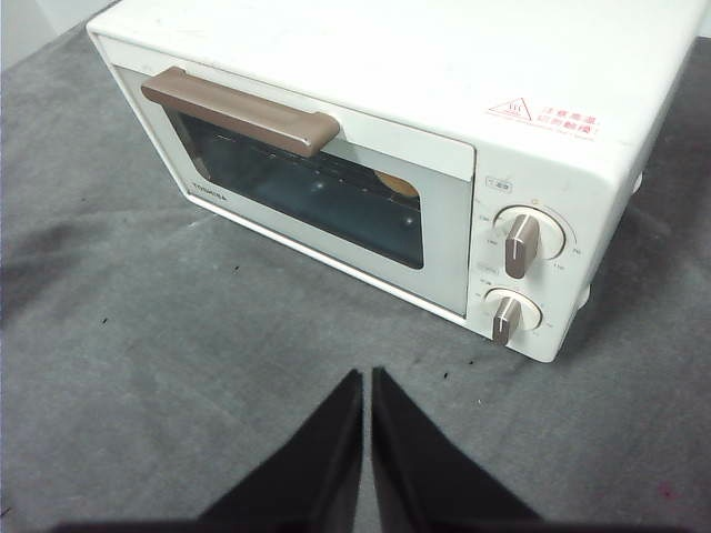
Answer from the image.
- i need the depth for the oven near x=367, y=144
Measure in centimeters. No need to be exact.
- 28 cm
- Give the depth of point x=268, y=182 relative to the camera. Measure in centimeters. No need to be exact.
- 42 cm
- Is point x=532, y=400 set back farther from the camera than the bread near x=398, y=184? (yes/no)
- yes
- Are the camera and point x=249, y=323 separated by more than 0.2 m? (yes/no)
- yes
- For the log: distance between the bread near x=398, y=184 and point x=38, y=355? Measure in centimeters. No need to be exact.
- 35 cm
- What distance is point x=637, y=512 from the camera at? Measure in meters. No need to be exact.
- 0.31 m
